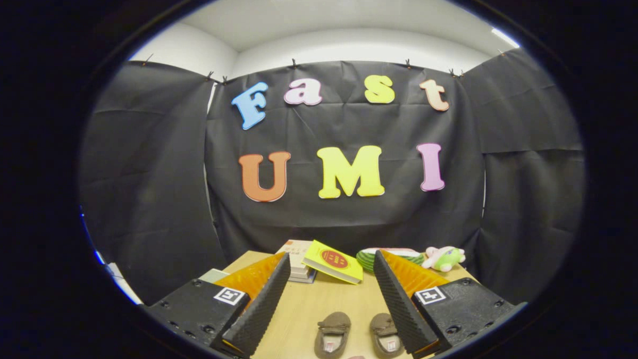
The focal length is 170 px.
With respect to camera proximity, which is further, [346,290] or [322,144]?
[322,144]

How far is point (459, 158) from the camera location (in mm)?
737

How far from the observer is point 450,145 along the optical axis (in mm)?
741

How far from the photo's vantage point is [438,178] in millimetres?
767

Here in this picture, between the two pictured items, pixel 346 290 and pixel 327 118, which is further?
pixel 327 118

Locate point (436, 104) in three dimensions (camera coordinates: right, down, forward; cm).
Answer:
(68.9, -52.5, 74.1)

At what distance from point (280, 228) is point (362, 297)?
1.914 feet

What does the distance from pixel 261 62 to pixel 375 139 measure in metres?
1.06

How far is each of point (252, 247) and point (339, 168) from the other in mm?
747

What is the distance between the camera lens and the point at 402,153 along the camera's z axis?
0.80m

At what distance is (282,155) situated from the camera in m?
0.88

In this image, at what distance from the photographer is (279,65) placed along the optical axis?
88.3cm

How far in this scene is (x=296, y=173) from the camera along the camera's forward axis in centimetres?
87.0

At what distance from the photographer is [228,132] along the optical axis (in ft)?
3.04

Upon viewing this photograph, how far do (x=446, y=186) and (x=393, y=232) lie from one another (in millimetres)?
425

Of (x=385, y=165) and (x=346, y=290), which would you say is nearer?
(x=346, y=290)

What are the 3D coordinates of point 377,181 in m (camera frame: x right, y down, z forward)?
(0.288, 0.008, 0.819)
